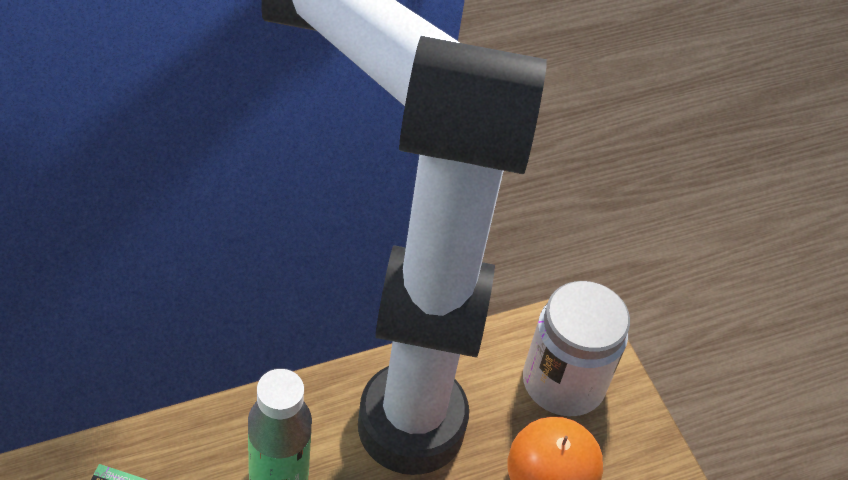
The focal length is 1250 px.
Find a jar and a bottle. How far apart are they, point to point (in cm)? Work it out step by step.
Jar: pixel (576, 348), depth ~ 89.3 cm
Bottle: pixel (279, 429), depth ~ 81.2 cm
Difference in the image plane ~ 20.8 cm
Depth difference = 89.3 - 81.2 = 8.1 cm
Total distance = sqrt(difference in the image plane**2 + depth difference**2) = sqrt(20.8**2 + 8.1**2) = 22.3 cm
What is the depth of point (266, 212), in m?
1.342
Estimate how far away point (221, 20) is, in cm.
110.2
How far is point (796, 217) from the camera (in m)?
1.920
